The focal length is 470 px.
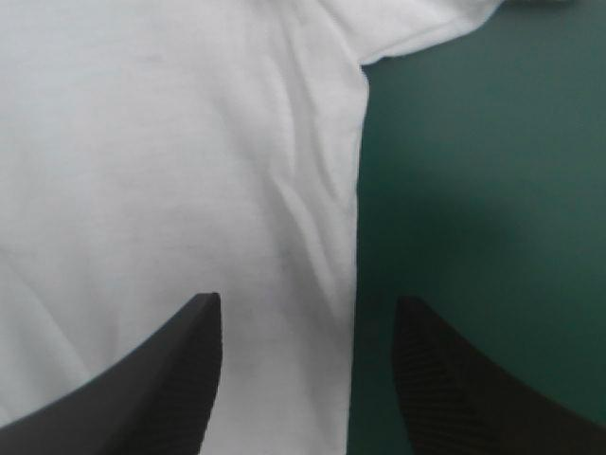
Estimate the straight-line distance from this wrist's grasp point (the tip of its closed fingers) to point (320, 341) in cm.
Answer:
2.3

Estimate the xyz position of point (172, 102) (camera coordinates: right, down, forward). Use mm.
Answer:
(-36, -29, 132)

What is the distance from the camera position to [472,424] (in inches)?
2.83

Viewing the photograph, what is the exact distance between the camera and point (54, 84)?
133 mm

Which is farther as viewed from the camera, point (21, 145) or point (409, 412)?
point (21, 145)

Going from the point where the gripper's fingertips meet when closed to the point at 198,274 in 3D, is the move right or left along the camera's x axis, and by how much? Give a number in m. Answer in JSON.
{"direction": "left", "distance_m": 0.032}

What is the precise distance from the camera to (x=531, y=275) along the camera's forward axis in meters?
0.135

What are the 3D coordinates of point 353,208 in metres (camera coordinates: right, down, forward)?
(0.014, 0.001, 0.131)

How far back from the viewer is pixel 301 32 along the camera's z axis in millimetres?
123

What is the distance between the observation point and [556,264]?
5.28 inches

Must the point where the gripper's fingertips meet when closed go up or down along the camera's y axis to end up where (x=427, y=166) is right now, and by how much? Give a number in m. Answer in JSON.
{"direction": "up", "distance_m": 0.043}

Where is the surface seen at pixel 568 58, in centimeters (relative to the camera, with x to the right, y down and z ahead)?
(6.8, -3.8, 12.1)

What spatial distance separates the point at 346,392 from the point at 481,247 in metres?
0.061

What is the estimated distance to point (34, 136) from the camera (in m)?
0.137

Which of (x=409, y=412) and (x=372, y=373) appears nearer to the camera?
(x=409, y=412)

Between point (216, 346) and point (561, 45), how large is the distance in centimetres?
11.5

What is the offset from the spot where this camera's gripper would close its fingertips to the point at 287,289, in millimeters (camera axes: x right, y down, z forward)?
(-6, -7, 16)

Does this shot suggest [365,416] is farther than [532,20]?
Yes

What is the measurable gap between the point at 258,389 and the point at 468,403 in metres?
0.086

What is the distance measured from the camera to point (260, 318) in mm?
140

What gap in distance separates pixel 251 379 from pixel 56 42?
11.2 centimetres

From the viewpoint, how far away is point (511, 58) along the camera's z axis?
0.122 metres

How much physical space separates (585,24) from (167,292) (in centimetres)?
13.6

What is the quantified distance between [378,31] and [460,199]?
0.167 ft

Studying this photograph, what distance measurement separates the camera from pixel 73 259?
0.474 feet
